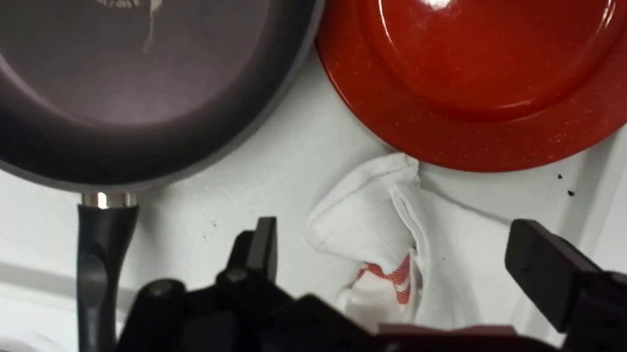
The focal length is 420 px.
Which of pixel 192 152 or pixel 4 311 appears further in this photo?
pixel 4 311

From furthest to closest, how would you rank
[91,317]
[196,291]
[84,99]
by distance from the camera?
[84,99] > [91,317] > [196,291]

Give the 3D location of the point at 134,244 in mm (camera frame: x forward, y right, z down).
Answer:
(350, -150, 57)

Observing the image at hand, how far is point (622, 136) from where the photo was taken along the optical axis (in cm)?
29.4

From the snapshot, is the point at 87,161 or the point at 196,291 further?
the point at 87,161

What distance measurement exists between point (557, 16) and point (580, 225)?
14.8 cm

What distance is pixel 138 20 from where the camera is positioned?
1.028 feet

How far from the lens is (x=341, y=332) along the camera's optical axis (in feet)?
0.29

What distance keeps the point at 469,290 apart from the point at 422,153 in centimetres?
12.0

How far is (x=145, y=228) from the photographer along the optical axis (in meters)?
0.35

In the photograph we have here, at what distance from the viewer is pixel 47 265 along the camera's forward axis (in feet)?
1.17

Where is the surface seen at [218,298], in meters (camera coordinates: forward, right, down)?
(0.113, -0.026, 0.033)

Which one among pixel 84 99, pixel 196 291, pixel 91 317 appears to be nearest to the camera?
pixel 196 291

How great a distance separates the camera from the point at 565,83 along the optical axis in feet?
0.97

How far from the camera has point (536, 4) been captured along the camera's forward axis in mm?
296

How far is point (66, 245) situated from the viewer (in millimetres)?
353

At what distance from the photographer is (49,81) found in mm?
324

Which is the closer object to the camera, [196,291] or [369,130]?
[196,291]

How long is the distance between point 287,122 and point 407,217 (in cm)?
11.5

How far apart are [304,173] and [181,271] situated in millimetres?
134

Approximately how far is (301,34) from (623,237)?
0.29 metres

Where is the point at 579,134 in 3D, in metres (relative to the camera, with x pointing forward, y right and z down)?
(0.292, 0.183, -0.029)

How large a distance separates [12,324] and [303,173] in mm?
291
